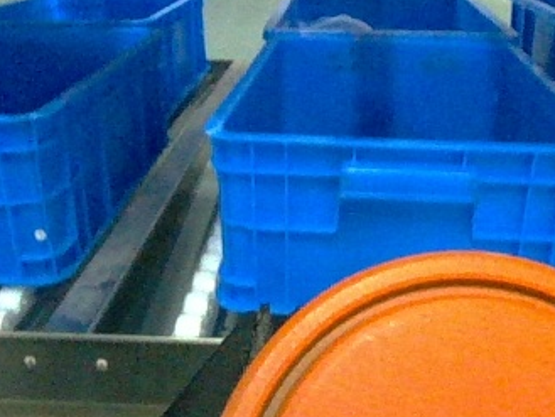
Query: In this picture, how far from the camera is pixel 193,24? Answer in a sentence.
Result: The camera is 124.3 centimeters from pixel 193,24.
Query: Depth reading at pixel 14,412? Answer in a sentence.
Result: Pixel 14,412 sits about 57.9 centimeters away.
Query: How much farther off is pixel 91,255 than pixel 339,154? Tell me briefly.
Result: Approximately 16.6 centimeters.
Query: Is the gap between the camera and pixel 54,235 smaller than 130 centimeters? (yes/no)
Result: yes
Query: Guess how far pixel 22,257 is from the lens. Tell me briefly.
Result: Approximately 62.4 centimeters.
Query: What depth would a depth sensor at the camera report for pixel 76,336? Answer in a sentence.
Result: That's 54.3 centimeters.
